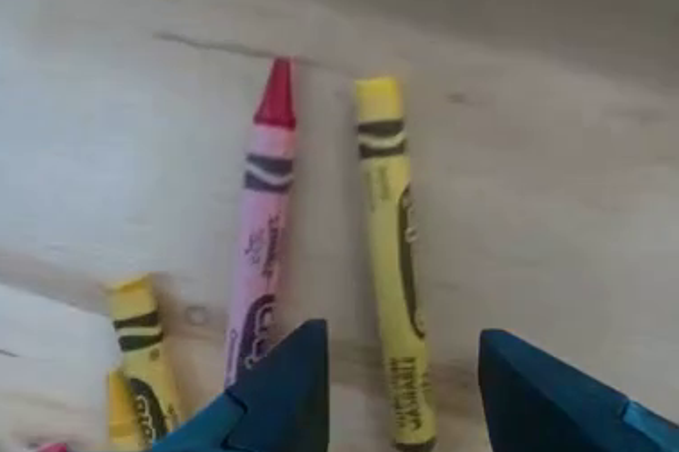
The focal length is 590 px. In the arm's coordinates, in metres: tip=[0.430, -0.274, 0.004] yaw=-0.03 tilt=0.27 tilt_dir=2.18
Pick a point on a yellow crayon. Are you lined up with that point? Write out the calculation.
Yellow crayon: pixel (395, 268)
Where the gripper would land: (421, 343)
Error right in the picture: about -0.005 m
Error up in the picture: about 0.015 m
Picture right, in the arm's axes = (cos(yaw), sin(yaw)) = (cos(-0.03), sin(-0.03)) = (1.000, -0.030)
Picture up, in the arm's axes = (-sin(yaw), cos(yaw)) = (0.030, 1.000)
Move = error right * picture right + error up * picture up = -0.005 * (1.000, -0.030) + 0.015 * (0.030, 1.000) = (-0.005, 0.015) m
Goal = tip + move = (0.430, -0.274) + (-0.005, 0.015) = (0.425, -0.259) m
Length of the move = sqrt((-0.005)^2 + 0.015^2) = 0.016 m
Lined up (within 0.02 m)? 0.016 < 0.02, so yes
